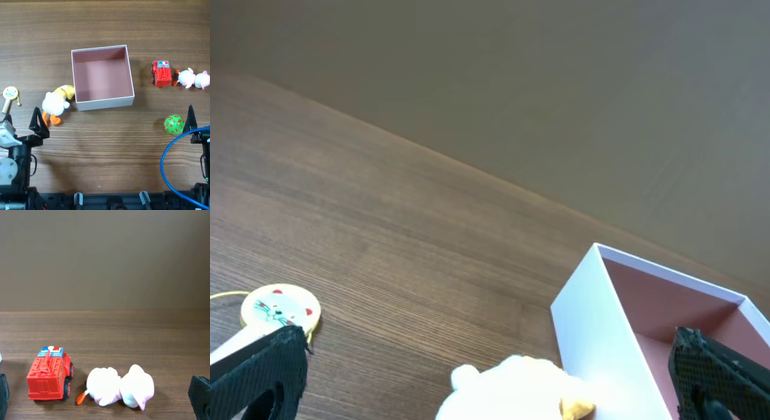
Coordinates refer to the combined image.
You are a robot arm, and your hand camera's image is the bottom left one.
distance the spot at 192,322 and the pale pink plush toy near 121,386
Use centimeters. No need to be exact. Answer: 37
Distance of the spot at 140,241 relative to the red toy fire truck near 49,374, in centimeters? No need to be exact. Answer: 46
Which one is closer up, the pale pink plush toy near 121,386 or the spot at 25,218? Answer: pale pink plush toy near 121,386
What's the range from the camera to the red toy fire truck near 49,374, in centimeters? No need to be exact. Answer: 27
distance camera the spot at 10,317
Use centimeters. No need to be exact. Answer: 59
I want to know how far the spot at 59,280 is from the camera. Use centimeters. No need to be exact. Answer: 60
